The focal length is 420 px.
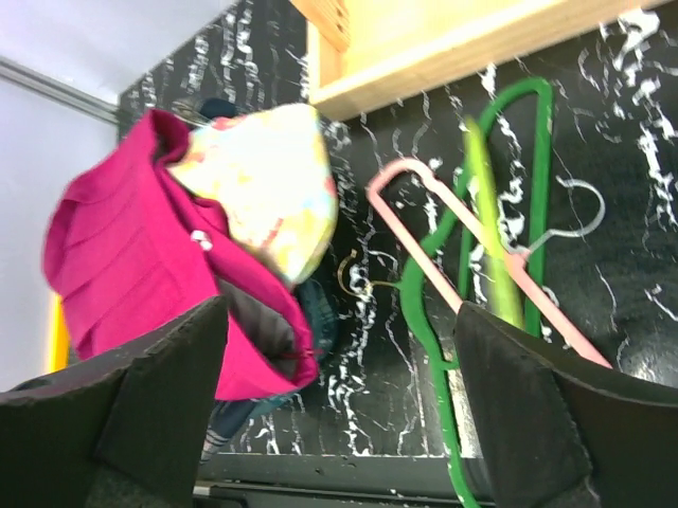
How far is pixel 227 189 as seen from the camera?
0.36 meters

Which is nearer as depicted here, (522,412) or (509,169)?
(522,412)

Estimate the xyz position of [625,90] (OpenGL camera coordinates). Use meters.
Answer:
(0.241, 0.143, -0.349)

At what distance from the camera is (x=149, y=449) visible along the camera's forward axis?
0.299 ft

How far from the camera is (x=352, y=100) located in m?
0.47

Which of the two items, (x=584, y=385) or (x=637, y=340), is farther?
(x=637, y=340)

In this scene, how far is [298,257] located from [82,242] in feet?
0.82

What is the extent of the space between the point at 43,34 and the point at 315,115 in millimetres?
642

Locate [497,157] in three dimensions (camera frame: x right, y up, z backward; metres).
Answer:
(0.150, 0.099, -0.402)

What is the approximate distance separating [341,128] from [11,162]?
63.5cm

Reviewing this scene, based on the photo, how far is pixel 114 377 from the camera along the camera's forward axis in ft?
0.27

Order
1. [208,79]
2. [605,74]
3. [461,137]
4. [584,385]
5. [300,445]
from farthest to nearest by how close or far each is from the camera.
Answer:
1. [208,79]
2. [300,445]
3. [461,137]
4. [605,74]
5. [584,385]

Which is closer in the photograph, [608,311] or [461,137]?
[608,311]

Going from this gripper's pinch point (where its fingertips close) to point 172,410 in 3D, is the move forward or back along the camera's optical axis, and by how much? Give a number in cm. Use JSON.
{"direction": "back", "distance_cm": 4.7}

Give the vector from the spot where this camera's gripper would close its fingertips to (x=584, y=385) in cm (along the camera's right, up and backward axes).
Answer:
(4.5, -0.4, 7.5)

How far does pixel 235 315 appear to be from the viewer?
38.7 centimetres

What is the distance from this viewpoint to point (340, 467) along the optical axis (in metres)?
0.45

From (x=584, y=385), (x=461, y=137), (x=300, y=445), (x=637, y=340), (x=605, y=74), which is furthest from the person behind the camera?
(x=300, y=445)

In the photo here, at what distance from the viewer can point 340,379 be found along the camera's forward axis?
46.1 cm

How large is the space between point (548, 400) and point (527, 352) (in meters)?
0.01

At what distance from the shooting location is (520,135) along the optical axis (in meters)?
0.39

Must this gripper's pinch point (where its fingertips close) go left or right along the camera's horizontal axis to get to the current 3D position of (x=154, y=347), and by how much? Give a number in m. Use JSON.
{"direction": "left", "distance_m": 0.044}

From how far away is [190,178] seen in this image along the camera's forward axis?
377 mm

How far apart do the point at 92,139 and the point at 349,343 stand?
0.76 m

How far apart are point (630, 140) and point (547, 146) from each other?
6.4cm

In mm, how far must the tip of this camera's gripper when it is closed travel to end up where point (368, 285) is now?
312

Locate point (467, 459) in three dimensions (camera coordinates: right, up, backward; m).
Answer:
(0.113, -0.183, -0.373)
